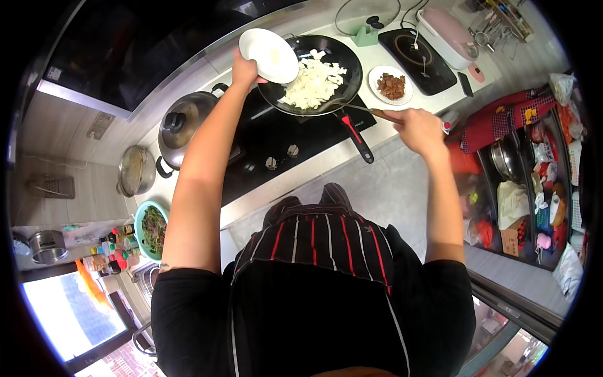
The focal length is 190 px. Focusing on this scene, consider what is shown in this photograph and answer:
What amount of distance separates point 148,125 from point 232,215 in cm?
59.4

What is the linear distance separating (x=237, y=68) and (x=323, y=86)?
365 millimetres

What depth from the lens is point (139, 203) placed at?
2.651 ft

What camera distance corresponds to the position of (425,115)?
0.284 m

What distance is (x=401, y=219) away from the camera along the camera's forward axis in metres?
1.386

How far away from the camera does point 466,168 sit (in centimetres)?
111.0

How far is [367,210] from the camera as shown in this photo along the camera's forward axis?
144.4 cm

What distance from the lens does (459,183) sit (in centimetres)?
118.6

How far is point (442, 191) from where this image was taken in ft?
0.887

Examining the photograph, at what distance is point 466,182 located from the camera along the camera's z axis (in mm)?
1149

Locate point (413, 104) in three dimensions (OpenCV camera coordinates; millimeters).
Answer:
(488, -350, 672)

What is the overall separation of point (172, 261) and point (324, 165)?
0.579 metres

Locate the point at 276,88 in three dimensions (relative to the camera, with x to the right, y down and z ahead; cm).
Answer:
(-8.4, -34.7, 62.8)

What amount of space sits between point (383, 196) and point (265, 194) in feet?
3.395

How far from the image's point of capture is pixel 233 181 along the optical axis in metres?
0.998

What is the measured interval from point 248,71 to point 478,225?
74.24 inches

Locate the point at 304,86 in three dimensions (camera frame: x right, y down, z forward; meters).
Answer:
(0.015, -0.350, 0.621)
